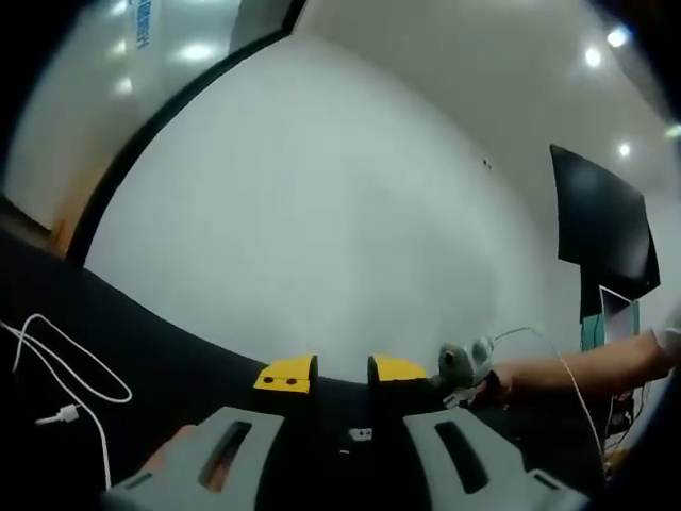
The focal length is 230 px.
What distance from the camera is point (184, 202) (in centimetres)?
51.4

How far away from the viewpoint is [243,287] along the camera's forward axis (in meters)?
0.554

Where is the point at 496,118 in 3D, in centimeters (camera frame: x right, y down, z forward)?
(113.2, -102.8, 116.4)

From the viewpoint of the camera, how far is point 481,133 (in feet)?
4.477

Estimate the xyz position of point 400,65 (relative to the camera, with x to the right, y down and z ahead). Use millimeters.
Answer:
(384, -1318, 1106)

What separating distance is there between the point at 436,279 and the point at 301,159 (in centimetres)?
70.6

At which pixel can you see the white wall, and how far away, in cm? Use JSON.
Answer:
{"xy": [319, 213], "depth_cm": 70.5}

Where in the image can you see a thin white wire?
(580, 397)

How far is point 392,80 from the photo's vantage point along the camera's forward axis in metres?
1.144

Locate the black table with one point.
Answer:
(160,362)

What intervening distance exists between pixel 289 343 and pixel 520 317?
1.664 m

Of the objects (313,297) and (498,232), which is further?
(498,232)

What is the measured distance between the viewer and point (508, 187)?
1615mm

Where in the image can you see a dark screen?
[601,228]

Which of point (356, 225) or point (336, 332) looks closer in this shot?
point (336, 332)

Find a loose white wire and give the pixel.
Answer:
[86, 407]

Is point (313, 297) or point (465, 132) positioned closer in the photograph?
point (313, 297)

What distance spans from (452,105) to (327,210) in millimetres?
1405

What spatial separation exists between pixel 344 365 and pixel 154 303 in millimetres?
580

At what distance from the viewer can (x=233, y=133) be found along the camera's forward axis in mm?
617

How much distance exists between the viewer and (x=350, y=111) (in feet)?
2.889

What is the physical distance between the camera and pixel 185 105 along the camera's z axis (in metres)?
0.537
